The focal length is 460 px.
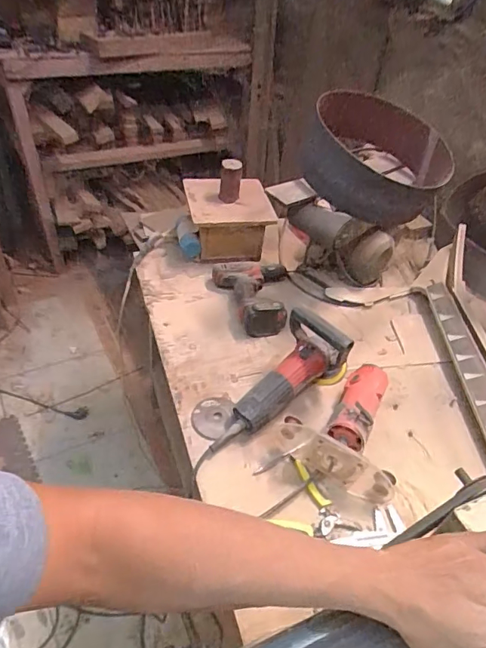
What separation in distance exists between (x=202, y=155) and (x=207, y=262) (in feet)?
3.90

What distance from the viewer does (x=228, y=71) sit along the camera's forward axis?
184.9 centimetres

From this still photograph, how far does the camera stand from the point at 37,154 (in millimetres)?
1853

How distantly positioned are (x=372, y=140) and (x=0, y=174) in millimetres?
1618

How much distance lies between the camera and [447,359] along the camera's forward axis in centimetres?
96.6

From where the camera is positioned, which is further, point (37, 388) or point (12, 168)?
point (12, 168)

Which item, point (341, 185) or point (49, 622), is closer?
point (341, 185)

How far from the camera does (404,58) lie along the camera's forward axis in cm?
135.8

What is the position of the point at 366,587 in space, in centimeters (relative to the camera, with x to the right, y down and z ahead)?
(9.2, 19.6, 33.5)

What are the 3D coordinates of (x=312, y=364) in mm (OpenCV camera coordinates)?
(124, 74, 826)

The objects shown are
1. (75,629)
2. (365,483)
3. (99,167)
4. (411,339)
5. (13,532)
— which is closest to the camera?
(13,532)

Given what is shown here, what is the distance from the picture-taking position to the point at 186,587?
29.7 cm

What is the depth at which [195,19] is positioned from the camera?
1.68 metres

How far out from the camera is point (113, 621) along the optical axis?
118.5 centimetres

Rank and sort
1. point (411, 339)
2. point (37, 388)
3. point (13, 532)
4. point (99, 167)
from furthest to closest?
point (99, 167) → point (37, 388) → point (411, 339) → point (13, 532)

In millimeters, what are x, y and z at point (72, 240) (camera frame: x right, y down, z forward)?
(-770, -378, 2134)

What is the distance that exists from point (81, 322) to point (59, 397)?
13.57 inches

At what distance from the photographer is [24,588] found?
0.804 feet

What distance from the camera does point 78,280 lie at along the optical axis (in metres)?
2.07

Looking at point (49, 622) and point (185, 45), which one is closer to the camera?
point (49, 622)

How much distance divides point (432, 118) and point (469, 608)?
1.36 m

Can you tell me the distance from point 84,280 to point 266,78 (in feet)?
3.65

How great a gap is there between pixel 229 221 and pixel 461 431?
0.66 metres
